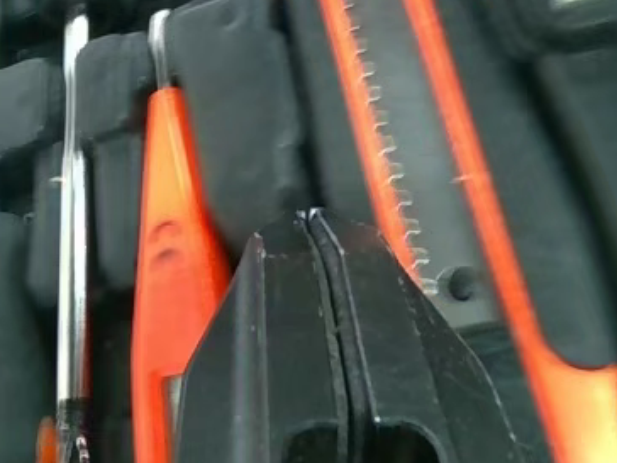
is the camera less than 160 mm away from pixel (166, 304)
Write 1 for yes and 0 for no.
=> 1
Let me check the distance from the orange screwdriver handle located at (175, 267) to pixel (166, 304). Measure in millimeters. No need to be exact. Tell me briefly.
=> Best guess: 6 mm.
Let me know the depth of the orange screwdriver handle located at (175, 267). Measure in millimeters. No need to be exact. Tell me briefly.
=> Somewhere near 106 mm.
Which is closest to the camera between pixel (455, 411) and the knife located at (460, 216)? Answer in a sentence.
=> It's pixel (455, 411).
